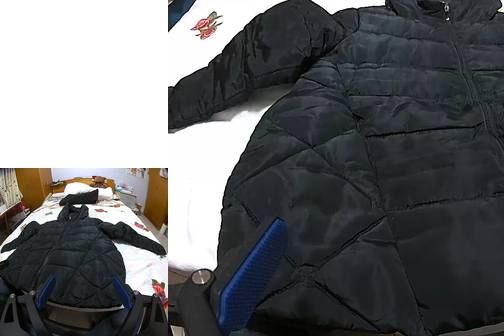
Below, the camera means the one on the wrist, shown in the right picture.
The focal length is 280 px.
How far away from the viewer does the spot at pixel 443,46 sit? Report lengths in cm.
Answer:
33.8
How far away from the viewer does the black jacket located at 447,152 sit? Report lengths in cm.
Answer:
22.2
How far does the spot at pixel 318,292 sit from the black jacket located at 447,152? Report lengths in cm.
Answer:
15.4
Would you say the spot at pixel 199,189 is behind the spot at pixel 346,184, depth-wise, from the camera's view? Reply YES or NO.
Answer:
YES
How far does the camera sit from the spot at pixel 354,29? Report lengths in cm.
Answer:
37.6
